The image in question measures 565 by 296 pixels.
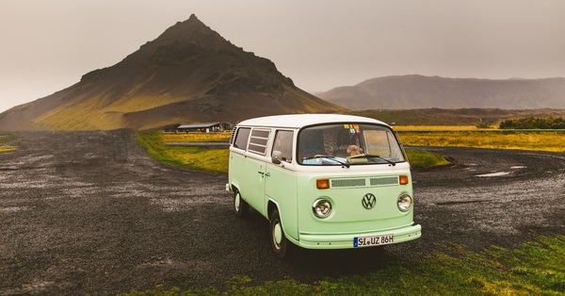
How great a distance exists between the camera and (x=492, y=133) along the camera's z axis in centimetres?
5912

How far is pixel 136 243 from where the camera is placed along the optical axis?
8.04 m

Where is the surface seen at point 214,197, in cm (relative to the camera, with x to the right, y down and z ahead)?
(-251, 182, 1316)

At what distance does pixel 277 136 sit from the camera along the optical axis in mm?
7352

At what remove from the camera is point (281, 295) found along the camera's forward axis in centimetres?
546

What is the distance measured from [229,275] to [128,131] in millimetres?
58807

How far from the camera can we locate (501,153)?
3300 centimetres

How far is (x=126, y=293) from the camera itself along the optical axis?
5613 mm

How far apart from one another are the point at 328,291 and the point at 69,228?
285 inches

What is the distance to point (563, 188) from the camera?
1509cm

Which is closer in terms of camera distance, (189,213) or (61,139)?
(189,213)

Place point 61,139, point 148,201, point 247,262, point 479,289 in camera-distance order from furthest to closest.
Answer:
1. point 61,139
2. point 148,201
3. point 247,262
4. point 479,289

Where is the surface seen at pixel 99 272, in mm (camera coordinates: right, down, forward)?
(-3289, 2241, 6422)

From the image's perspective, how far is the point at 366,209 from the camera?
6148 mm

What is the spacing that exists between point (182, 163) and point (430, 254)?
20570 mm

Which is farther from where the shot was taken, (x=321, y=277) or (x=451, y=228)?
(x=451, y=228)

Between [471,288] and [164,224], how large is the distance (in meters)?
7.28

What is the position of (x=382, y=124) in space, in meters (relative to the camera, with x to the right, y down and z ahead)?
(1.96, -0.45, 7.00)

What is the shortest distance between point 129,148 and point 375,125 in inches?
1289

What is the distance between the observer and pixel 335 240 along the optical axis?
593 centimetres

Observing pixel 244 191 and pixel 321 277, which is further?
pixel 244 191

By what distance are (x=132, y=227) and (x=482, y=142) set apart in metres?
49.5

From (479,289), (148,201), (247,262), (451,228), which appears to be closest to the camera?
(479,289)
